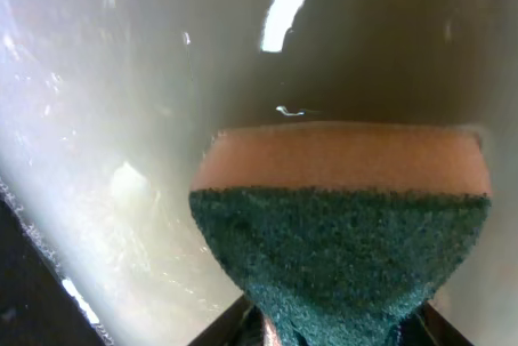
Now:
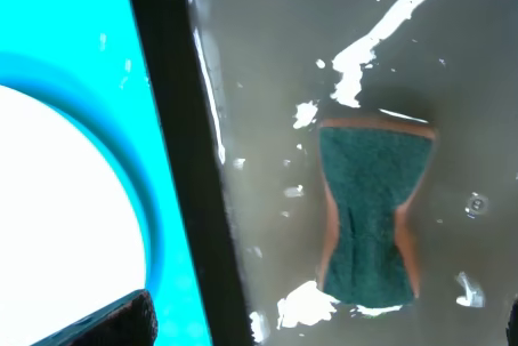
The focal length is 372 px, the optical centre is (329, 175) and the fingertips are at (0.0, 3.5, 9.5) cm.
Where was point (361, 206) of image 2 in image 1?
[325, 344]
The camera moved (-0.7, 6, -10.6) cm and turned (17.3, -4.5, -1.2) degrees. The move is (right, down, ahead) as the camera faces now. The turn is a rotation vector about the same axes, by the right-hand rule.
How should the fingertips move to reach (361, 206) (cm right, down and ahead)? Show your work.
Same point in image 1: (325, 344)
Lens distortion: small
Corrected for the turn = (325, 344) rotated by (-17.3, 4.5, 1.2) degrees = (351, 508)
Parallax in y = 508 - 206 = 302 px
Pixels from centre = 508 - 175 = 333 px
Depth = (focal length * move down - pixels from centre * move ahead) / parallax = (372 * 6 - 333 * (-10.6)) / 302 = (2232 - (-3529.8)) / 302 = 5761.8 / 302 = 19.1 cm
Right of the camera = (x - centre x) * depth / focal length = (361 - 329) * 19.1 / 372 = 1.6 cm
Down from the camera = (y - centre y) * depth / focal length = (206 - 175) * 19.1 / 372 = 1.6 cm
From the fingertips = (right, down, depth) - fingertips = (1.6, 1.6, 19.1) - (0.0, 3.5, 9.5) = (1.6, -1.9, 9.6) cm
Between the fingers? no
